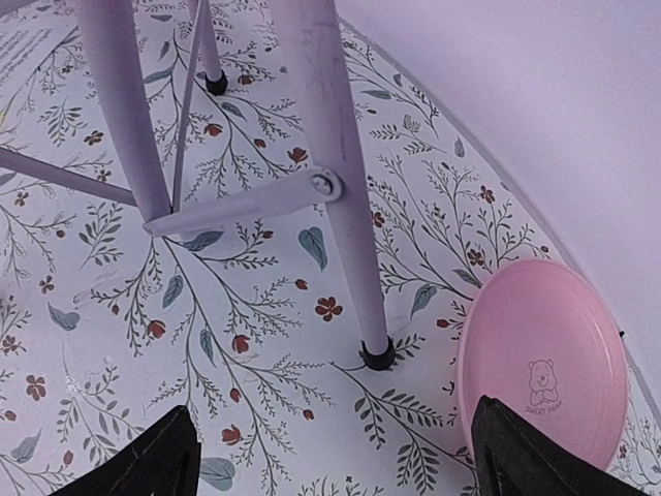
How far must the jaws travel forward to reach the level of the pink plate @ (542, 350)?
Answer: 0.120 metres
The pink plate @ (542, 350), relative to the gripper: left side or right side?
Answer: Right
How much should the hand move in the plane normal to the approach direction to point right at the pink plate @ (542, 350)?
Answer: Right by 0.171 metres, down by 0.093 metres
